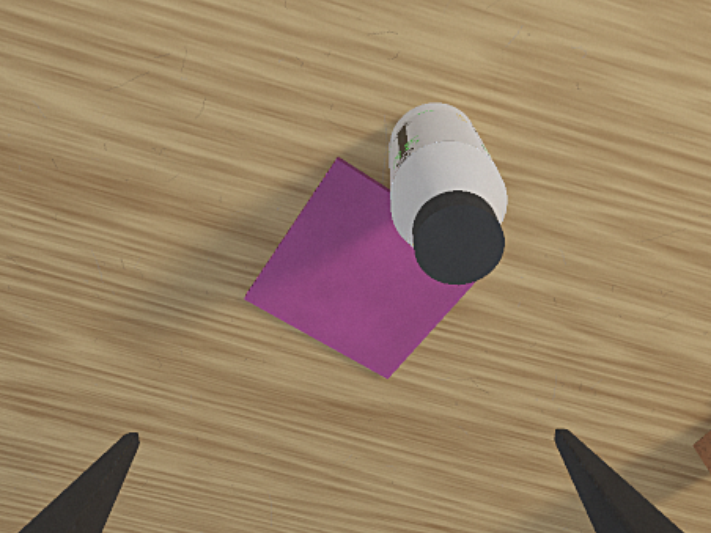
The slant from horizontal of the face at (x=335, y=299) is 0°.
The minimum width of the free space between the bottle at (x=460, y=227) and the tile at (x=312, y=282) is 0.009 metres.
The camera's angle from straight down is 29°.
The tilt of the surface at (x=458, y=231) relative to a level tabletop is 0°.
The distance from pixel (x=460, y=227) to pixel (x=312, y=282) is 0.155 metres.
